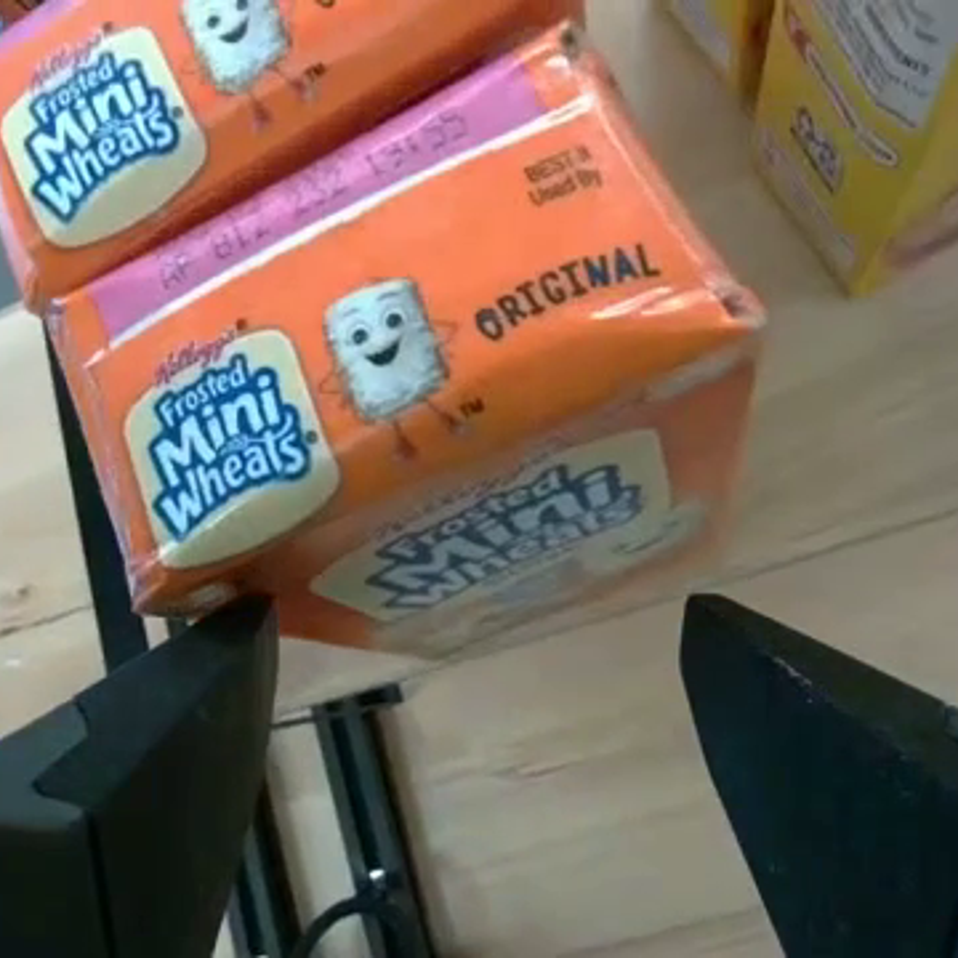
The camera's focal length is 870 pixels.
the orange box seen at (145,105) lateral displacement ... Left: 4 centimeters.
